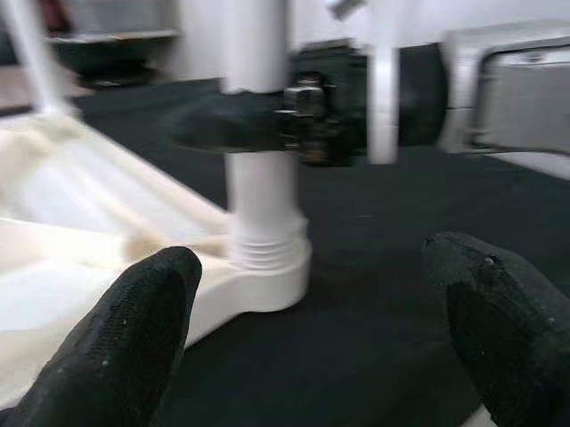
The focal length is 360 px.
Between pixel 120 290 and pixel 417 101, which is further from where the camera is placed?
pixel 417 101

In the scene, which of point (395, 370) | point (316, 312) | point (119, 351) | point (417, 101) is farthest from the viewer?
point (316, 312)

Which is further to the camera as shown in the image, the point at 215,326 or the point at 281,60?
the point at 215,326

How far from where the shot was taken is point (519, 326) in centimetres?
6.3

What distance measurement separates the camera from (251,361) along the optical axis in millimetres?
217

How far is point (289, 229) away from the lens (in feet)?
0.740

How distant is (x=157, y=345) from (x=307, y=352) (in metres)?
0.164

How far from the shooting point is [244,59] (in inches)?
6.36

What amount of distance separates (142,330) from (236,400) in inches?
5.98

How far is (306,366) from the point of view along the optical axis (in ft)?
0.697

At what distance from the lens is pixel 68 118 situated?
508 millimetres

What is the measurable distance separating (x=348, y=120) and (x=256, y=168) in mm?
58

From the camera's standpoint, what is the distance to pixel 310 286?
0.269 metres

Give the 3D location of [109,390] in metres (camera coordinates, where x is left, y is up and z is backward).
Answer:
(0.028, -0.028, -0.058)

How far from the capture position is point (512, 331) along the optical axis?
0.065 m

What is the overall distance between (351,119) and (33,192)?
359mm

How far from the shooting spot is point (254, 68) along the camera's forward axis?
0.162 metres

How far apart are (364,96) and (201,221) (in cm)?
20.1

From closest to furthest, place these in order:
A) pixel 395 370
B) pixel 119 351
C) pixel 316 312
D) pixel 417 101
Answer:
pixel 119 351
pixel 417 101
pixel 395 370
pixel 316 312

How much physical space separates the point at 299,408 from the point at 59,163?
404 mm

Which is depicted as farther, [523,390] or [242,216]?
[242,216]

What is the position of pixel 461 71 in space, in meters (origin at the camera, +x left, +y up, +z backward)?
(-0.074, 0.061, -0.152)

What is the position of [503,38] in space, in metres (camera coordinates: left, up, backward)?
(-0.088, 0.072, -0.146)
